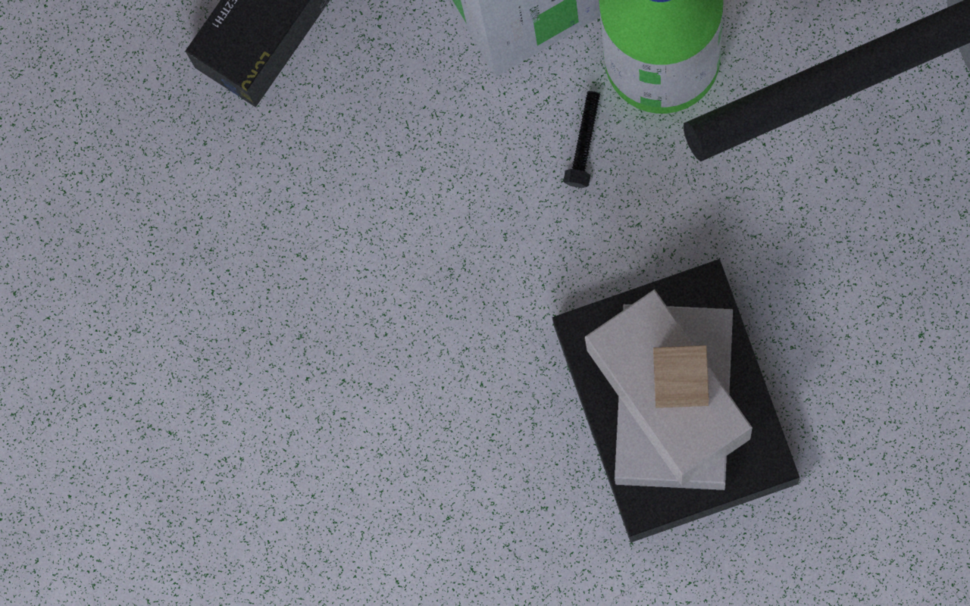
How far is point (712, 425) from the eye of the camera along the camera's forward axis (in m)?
1.621

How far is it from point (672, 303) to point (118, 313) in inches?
12.06

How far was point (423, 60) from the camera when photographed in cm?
177.2

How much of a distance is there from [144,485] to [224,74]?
0.750 feet

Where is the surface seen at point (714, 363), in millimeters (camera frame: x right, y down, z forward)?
(120, 32, 1672)

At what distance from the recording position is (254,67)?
173.7 centimetres

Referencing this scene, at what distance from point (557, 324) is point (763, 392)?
116 mm

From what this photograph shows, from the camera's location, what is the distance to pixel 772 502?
171.6 centimetres

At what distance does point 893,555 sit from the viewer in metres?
1.707

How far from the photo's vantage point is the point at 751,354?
170.0 centimetres

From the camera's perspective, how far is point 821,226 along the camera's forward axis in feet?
5.715

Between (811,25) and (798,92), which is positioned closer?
(798,92)

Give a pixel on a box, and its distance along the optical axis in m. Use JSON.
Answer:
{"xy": [633, 382], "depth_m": 1.627}

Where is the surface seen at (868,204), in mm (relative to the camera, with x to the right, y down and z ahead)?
(209, -54, 1743)

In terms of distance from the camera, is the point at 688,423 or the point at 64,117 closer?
the point at 688,423

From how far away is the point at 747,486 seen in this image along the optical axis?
5.537 feet

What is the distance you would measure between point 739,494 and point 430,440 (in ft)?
0.567
